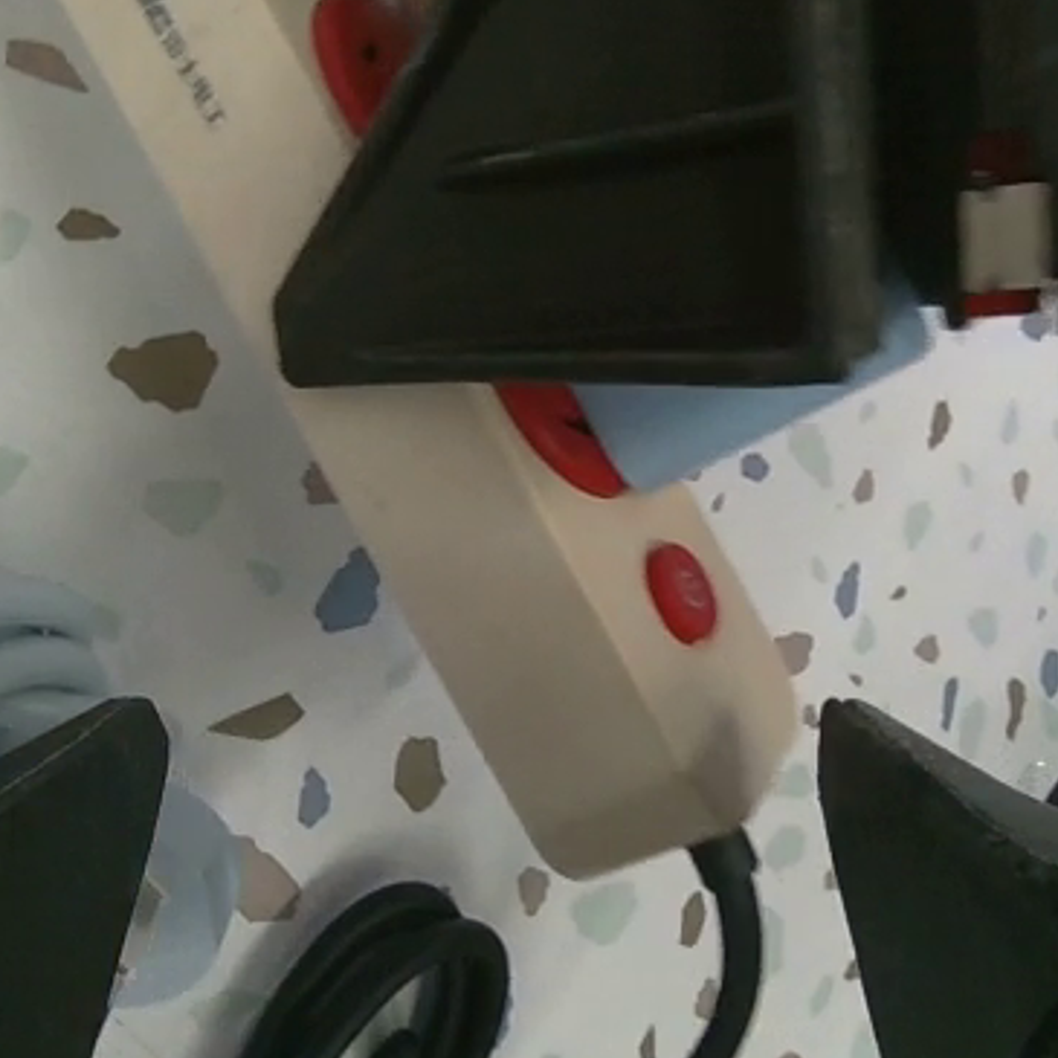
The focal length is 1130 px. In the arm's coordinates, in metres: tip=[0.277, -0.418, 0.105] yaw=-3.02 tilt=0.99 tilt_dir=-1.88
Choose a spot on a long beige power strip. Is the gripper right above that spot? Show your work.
Long beige power strip: at (630, 743)
Going straight down, the gripper lands at: (450, 714)
Gap right in the picture ≈ 0.018 m
Gap up in the picture ≈ -0.003 m
Picture right, in the arm's axes = (cos(yaw), sin(yaw)) = (cos(-3.02), sin(-3.02)) = (-0.993, -0.121)
Picture up, in the arm's axes = (-sin(yaw), cos(yaw)) = (0.121, -0.993)
Move = gap right × picture right + gap up × picture up = 0.018 × (-0.993, -0.121) + (-0.003) × (0.121, -0.993) = (-0.018, 0.001) m
New position = tip + move = (0.277, -0.418) + (-0.018, 0.001) = (0.259, -0.417) m
Distance to move = √((-0.018)² + 0.001²) = 0.018 m
Lined up (within 0.02 m)? 0.018 < 0.02, so yes
